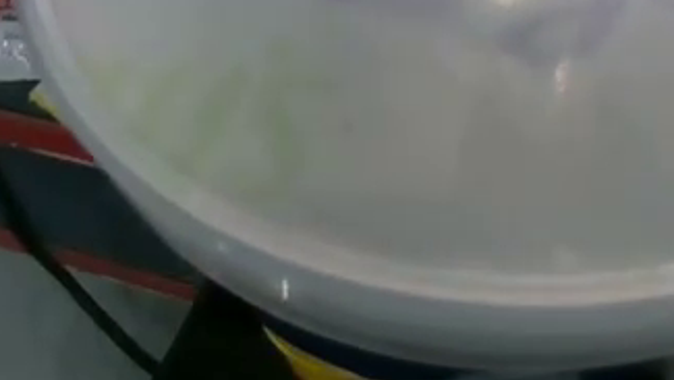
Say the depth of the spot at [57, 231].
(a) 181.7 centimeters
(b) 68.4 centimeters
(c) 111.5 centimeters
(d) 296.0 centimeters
c
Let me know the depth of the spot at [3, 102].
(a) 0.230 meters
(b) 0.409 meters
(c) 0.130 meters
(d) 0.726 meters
d
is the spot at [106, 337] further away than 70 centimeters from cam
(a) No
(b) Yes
b
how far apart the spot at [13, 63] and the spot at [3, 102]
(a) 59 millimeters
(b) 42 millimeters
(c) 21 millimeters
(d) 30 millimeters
b
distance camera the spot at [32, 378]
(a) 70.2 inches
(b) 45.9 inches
b
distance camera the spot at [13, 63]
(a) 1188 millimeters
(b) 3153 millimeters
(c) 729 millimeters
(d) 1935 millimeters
c
